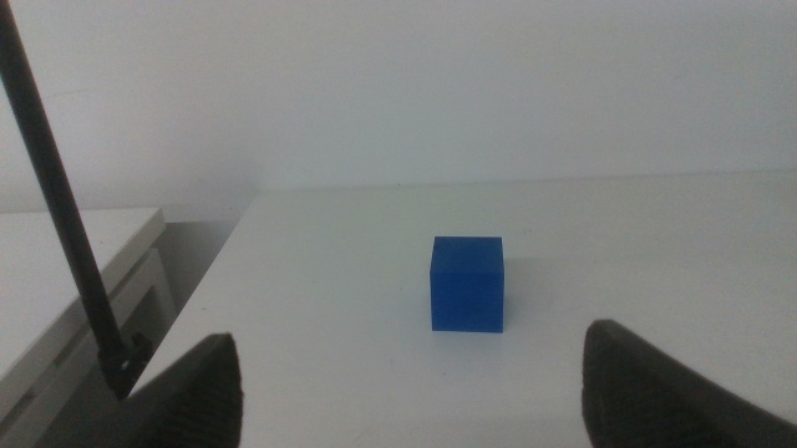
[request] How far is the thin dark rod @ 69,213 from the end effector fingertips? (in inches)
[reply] 15.2
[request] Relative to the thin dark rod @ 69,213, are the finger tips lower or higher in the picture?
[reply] lower
